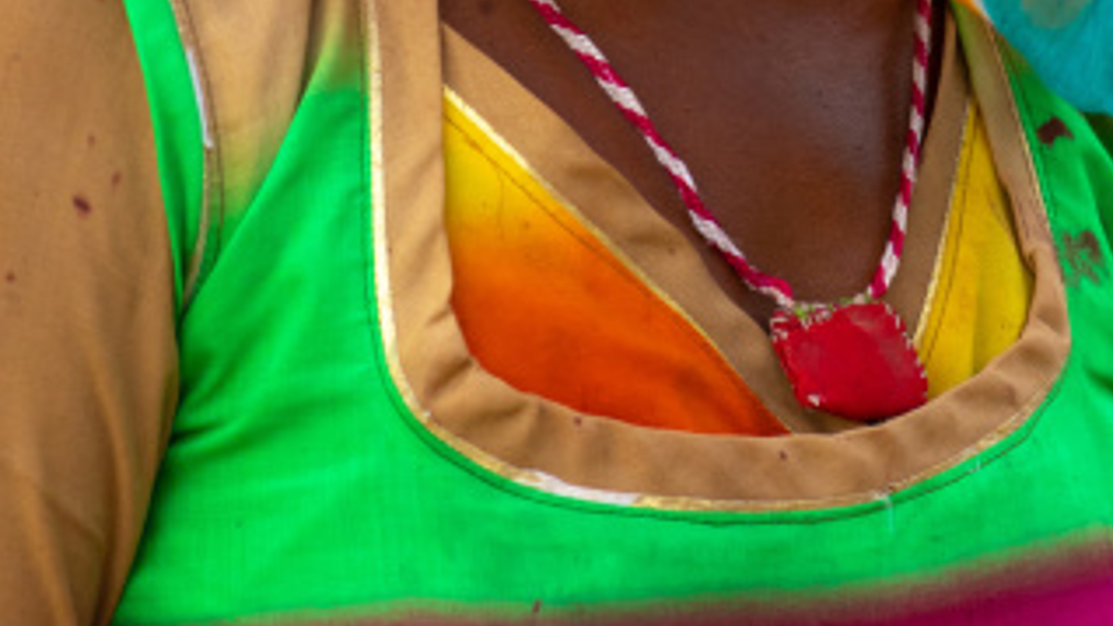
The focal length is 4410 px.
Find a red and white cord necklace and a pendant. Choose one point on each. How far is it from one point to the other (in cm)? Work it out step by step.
Red and white cord necklace: at (803, 326), depth ≈ 103.9 cm
Pendant: at (852, 358), depth ≈ 103.4 cm
Offset in the image plane ≈ 1.3 cm
Depth offset = 103.9 - 103.4 = 0.5 cm
Distance = √(offset in the image plane² + depth offset²) = √(1.3² + 0.5²) = 1.4 cm
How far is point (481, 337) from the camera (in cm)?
99.0
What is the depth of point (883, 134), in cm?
110.5
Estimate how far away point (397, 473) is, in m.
0.965
